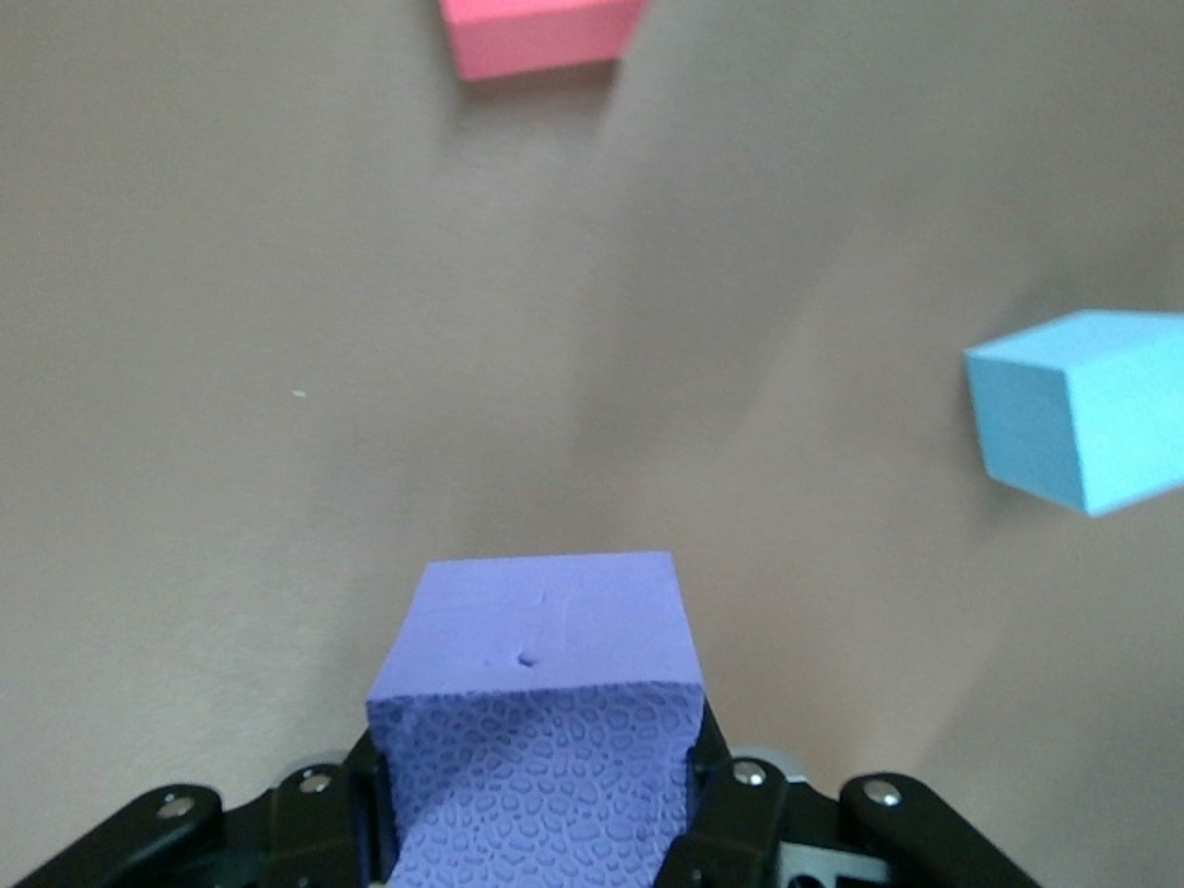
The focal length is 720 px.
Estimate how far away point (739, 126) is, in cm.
27.9
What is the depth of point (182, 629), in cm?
29.7
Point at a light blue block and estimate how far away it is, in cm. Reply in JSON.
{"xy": [1079, 396], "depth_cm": 25.7}
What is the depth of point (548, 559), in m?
0.167
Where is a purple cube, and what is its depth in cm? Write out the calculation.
Location: (537, 702)
Opposite edges: (371, 723), (700, 718)
Size in the image = sqrt((700 - 371)^2 + (723 - 718)^2) = 329 px
Actual size ≈ 5.5 cm
Distance = focal length * actual size / size in the image = 720 * 5.5 / 329 = 12.0 cm
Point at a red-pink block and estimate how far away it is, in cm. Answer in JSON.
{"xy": [504, 37], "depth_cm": 23.0}
